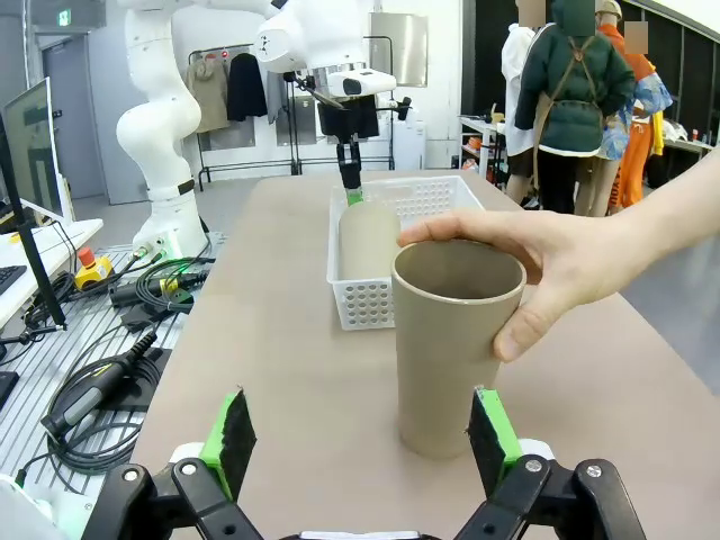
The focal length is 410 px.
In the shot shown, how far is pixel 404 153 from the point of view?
3650mm

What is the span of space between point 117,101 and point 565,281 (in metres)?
4.43

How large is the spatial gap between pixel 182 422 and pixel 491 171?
9.661 ft

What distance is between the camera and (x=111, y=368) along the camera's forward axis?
1.750 feet

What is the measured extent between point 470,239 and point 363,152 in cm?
373.1

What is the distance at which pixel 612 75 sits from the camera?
151.2 cm

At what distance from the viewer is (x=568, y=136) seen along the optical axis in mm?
1623

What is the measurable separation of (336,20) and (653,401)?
0.60 meters

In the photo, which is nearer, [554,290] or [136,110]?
[554,290]

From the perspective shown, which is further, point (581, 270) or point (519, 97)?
point (519, 97)

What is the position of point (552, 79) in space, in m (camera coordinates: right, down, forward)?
(0.873, -0.934, 1.567)

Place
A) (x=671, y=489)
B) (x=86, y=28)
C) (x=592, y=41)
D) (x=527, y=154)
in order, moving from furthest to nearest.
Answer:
(x=86, y=28), (x=527, y=154), (x=592, y=41), (x=671, y=489)

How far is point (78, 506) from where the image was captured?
35.8 cm

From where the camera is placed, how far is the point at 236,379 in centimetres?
39.1

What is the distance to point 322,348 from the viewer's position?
435mm

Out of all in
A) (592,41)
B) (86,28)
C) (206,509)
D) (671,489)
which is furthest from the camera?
(86,28)

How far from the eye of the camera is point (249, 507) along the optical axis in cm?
26.7

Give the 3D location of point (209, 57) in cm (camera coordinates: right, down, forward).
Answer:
(-145.8, -215.4, 330.4)

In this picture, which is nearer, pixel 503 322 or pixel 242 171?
pixel 503 322

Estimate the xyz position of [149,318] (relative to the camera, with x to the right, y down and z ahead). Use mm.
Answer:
(-408, 68, 708)

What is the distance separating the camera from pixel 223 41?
10.724 feet

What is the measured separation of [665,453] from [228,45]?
13.708 feet

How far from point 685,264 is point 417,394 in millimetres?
3096
